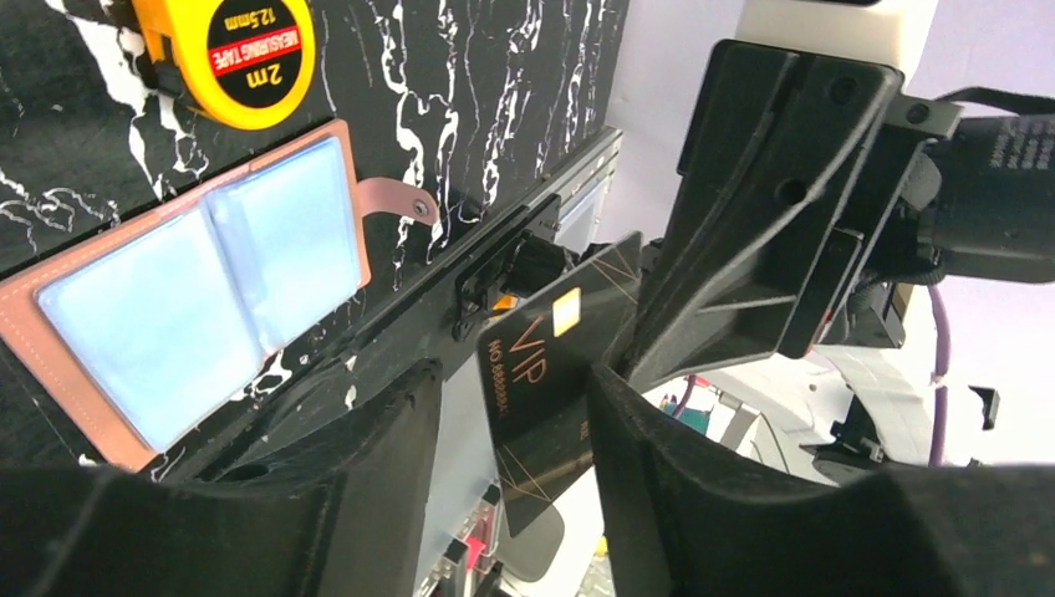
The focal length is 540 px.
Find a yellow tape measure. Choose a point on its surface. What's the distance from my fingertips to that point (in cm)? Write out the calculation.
Where the fingertips would meet: pixel (509, 368), depth ≈ 14.9 cm
Yellow tape measure: pixel (229, 46), depth ≈ 17.9 cm
Forward = object depth - fingertip depth = 17.9 - 14.9 = 3.0 cm
Right of the fingertips ≈ -9.4 cm
Down from the fingertips ≈ -10.4 cm
Total distance = √(forward² + right² + down²) = √(3.0² + (-9.4)² + (-10.4)²) = 14.3 cm
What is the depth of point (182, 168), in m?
0.20
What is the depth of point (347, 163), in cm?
27.4
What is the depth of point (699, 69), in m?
0.63
